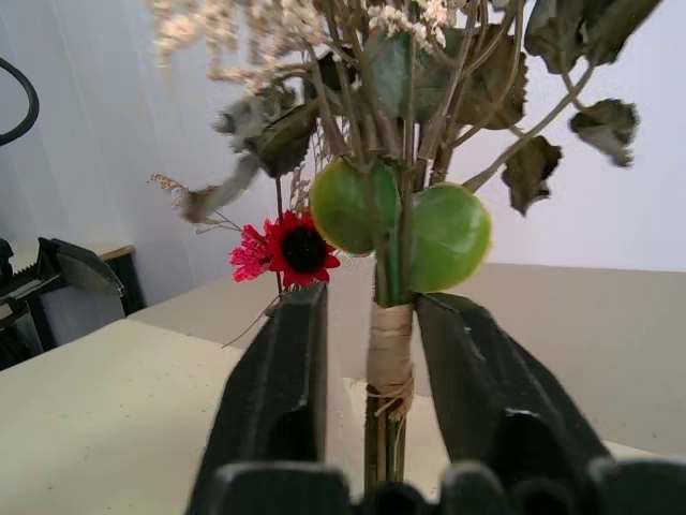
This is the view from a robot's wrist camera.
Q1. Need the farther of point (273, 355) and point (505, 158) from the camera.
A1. point (505, 158)

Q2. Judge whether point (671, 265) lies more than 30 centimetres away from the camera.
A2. Yes

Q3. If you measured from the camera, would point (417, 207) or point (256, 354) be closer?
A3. point (256, 354)

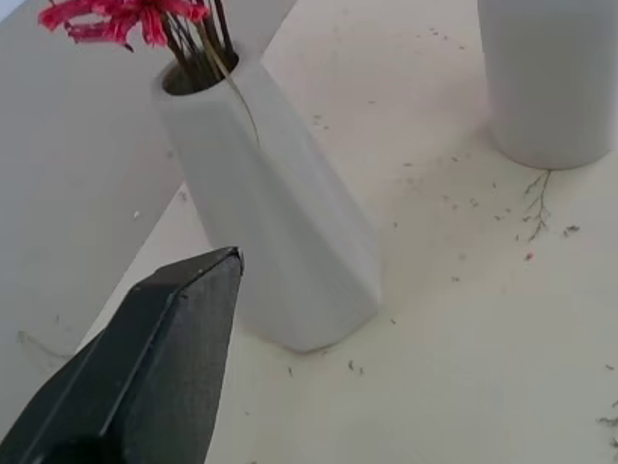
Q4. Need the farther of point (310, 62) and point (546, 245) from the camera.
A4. point (310, 62)

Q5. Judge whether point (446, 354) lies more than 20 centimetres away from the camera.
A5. Yes

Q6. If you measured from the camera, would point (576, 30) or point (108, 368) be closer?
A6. point (108, 368)

